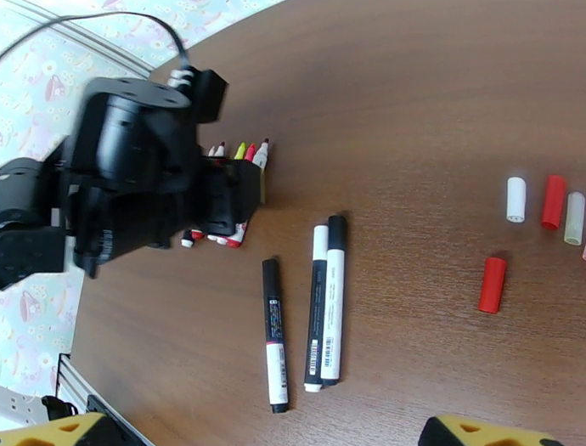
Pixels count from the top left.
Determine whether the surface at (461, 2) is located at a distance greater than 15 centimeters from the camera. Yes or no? yes
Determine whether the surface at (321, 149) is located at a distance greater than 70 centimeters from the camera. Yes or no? no
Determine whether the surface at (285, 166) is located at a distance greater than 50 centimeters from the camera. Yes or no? no
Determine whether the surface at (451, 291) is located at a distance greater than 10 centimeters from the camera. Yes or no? yes
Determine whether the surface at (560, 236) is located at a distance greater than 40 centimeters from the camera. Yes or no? no
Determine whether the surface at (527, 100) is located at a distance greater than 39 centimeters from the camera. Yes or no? no
